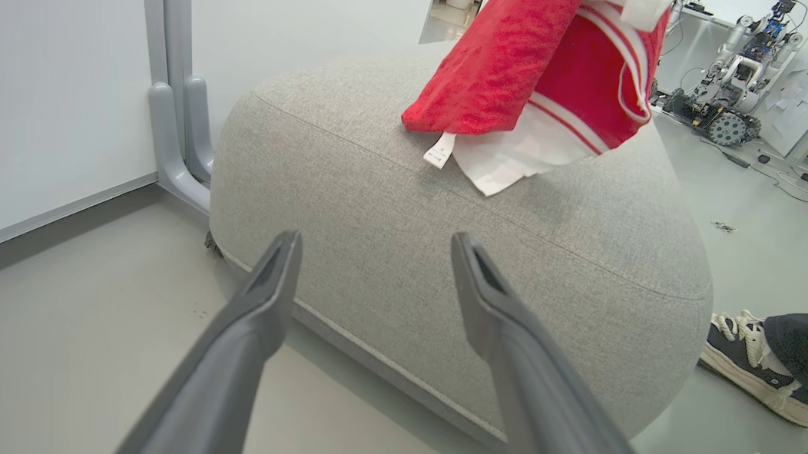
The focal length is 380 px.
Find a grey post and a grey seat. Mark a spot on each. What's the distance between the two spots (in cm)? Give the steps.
Grey post: pixel (177, 97), depth ≈ 63.3 cm
Grey seat: pixel (410, 227), depth ≈ 34.9 cm
Gap across the image ≈ 42.3 cm
Depth gap = 63.3 − 34.9 = 28.4 cm
Total distance = √(gap across the image² + depth gap²) = √(42.3² + 28.4²) = 50.9 cm
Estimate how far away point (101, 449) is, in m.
0.389
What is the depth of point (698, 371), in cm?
70.6
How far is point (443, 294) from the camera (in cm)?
35.0
